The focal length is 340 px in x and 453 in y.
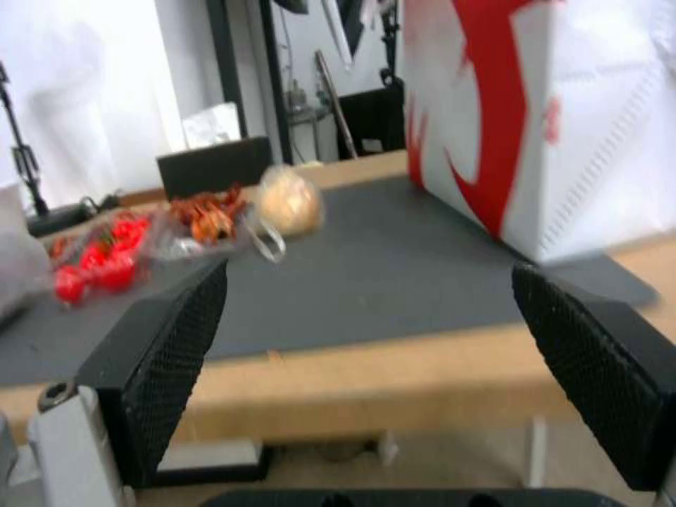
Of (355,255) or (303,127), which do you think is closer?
(355,255)

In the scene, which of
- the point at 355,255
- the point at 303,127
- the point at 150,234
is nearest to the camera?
the point at 355,255

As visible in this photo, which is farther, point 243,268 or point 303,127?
point 303,127

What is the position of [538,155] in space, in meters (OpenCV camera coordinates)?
(0.130, -0.047, 0.222)

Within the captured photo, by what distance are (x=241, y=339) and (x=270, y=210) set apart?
171 millimetres

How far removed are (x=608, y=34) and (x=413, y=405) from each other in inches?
8.01

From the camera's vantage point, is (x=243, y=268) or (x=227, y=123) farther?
(x=227, y=123)

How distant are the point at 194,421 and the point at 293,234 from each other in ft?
0.751

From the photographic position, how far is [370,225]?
1.226 ft

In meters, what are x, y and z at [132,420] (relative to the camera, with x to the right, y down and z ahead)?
(-0.043, 0.026, 0.070)

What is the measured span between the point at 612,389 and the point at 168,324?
107 mm

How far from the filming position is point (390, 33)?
184.2cm

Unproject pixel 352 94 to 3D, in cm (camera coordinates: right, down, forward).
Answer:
(10.4, -93.0, 267.7)

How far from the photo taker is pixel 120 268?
34.5cm

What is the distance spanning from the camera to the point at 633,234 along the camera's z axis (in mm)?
232

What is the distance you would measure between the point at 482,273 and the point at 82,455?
0.234 m

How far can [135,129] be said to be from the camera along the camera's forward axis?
81.4cm

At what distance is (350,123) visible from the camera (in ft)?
8.898

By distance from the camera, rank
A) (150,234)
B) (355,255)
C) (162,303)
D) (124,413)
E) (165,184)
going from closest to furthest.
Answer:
(124,413) → (162,303) → (355,255) → (150,234) → (165,184)

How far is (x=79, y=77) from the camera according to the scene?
80.8 centimetres

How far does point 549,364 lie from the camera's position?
10.3 cm

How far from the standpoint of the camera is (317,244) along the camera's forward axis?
353mm

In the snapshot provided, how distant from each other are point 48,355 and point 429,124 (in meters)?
0.385
